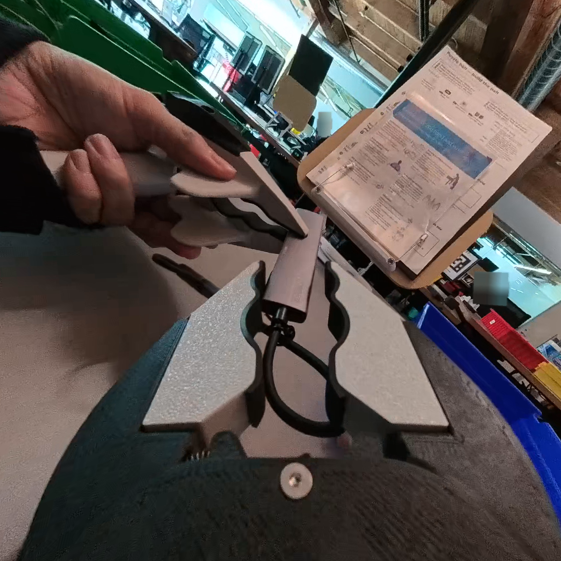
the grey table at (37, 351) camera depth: 5.8 in
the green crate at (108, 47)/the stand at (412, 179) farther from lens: the stand
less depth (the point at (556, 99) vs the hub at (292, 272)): the hub at (292, 272)
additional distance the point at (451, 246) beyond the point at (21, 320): 13.4 in
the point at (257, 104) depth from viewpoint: 127.1 in
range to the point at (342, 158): 21.5 in
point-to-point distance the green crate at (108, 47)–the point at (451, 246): 21.7 in
